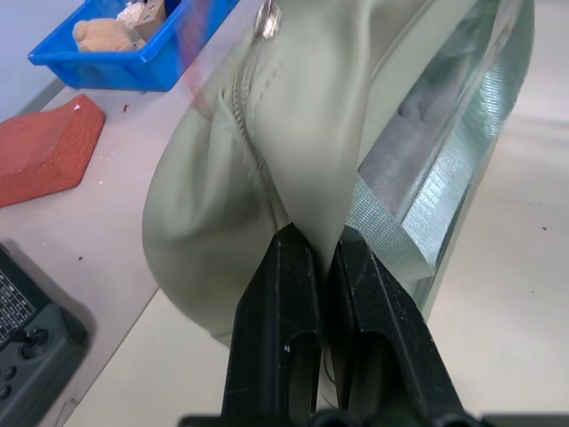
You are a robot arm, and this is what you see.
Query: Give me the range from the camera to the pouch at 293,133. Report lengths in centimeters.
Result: 7.5
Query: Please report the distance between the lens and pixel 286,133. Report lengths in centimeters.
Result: 7.6
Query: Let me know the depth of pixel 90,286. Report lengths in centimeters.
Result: 30.1
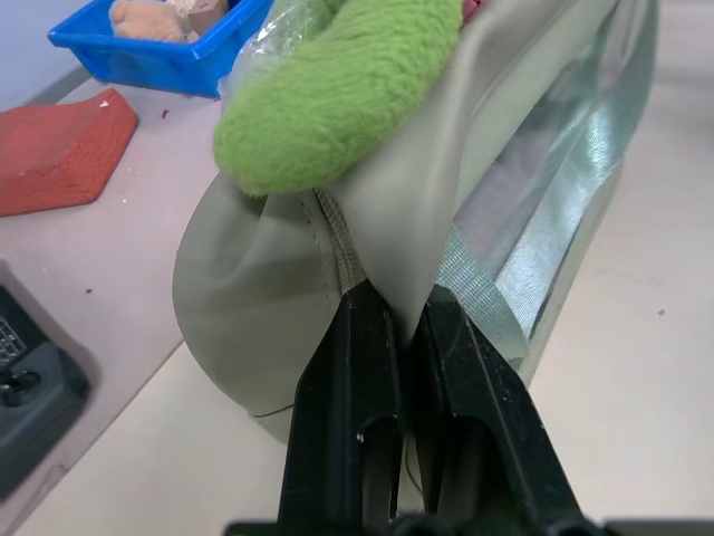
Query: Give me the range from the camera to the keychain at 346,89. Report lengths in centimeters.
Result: 7.1
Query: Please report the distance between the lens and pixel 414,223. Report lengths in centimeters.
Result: 7.4
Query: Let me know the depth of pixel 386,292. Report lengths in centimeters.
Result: 7.9
